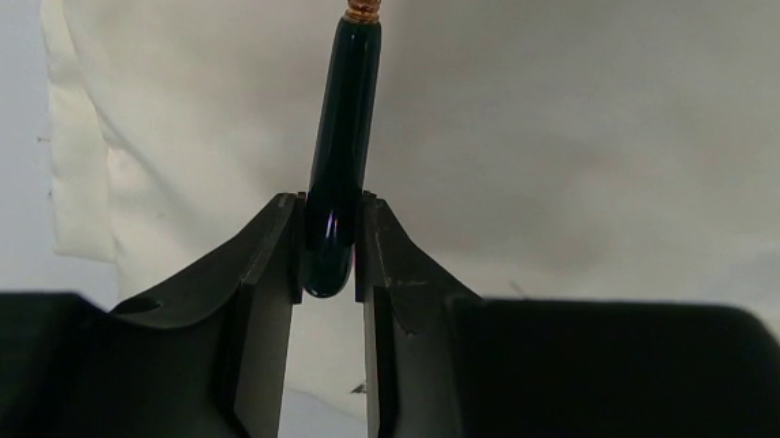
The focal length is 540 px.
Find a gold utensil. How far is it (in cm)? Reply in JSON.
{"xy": [346, 119], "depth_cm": 13.1}
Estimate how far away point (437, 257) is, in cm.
20.3
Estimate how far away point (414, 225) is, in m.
0.20
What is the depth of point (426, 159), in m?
0.18
